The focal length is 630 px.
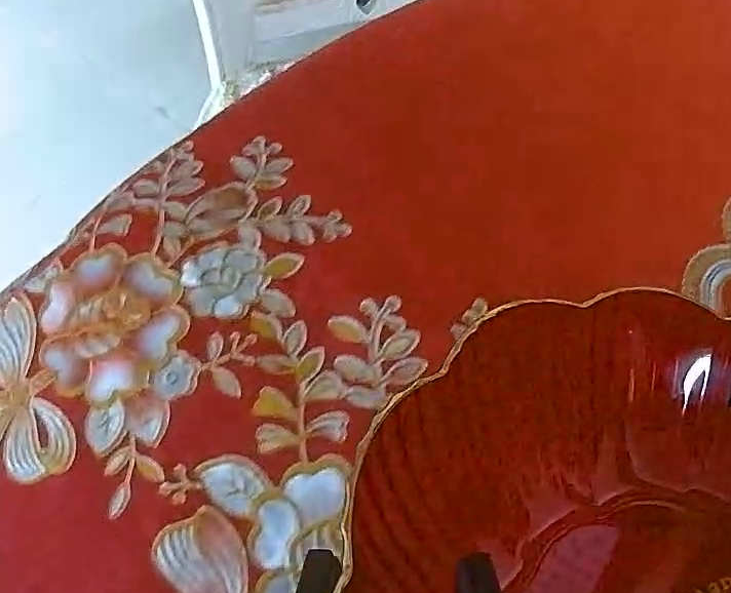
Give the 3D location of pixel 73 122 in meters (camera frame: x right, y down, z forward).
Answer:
(-0.642, -0.412, 1.276)

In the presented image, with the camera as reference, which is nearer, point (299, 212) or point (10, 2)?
point (299, 212)

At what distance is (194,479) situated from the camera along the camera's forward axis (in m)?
0.164

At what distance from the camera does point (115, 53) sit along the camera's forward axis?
4.611 ft

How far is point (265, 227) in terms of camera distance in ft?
0.683

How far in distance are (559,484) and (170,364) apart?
115 mm

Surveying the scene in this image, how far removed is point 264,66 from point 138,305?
55.9cm

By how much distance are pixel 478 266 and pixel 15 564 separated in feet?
0.556

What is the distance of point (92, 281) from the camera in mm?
195

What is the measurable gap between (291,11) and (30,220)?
777mm

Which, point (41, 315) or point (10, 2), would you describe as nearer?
point (41, 315)

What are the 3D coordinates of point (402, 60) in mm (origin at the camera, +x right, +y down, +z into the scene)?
(15, -102, 259)

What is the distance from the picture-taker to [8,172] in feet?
3.952

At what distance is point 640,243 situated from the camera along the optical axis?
0.702ft

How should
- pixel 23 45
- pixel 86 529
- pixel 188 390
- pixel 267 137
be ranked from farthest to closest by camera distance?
pixel 23 45 → pixel 267 137 → pixel 188 390 → pixel 86 529

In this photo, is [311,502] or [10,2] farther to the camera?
[10,2]

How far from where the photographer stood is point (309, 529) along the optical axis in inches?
6.25

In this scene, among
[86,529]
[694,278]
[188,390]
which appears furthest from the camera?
[694,278]

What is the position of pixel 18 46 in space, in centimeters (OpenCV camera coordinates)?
(-93.2, -72.7, 145.7)

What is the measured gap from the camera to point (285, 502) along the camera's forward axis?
16.2 cm

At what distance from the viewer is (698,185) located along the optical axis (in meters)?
0.233

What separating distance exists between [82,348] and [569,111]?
0.205 metres

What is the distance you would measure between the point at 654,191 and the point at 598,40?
0.100m
